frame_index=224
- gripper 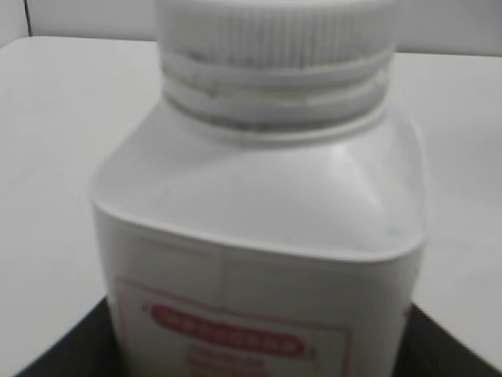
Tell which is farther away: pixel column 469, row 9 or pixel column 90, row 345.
pixel column 469, row 9
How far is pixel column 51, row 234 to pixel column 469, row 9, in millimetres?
roughly 529 mm
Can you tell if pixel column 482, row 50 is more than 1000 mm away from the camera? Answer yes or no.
no
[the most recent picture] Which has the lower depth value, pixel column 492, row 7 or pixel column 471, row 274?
pixel column 471, row 274
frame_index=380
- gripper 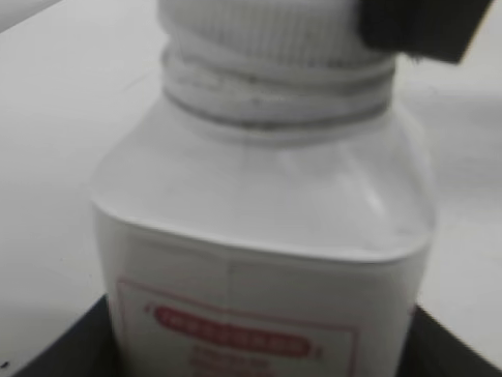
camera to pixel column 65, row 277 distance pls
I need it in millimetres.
roughly 215 mm
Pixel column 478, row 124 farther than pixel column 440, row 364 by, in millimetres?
roughly 252 mm
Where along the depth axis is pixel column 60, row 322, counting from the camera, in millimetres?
roughly 196 mm
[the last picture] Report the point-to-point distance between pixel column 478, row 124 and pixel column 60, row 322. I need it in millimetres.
roughly 277 mm
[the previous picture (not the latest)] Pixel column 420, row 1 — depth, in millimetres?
roughly 590 mm
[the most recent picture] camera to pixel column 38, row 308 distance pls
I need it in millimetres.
roughly 202 mm
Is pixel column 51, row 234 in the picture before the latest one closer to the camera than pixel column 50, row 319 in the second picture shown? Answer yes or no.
no
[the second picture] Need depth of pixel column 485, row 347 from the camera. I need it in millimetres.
roughly 190 mm
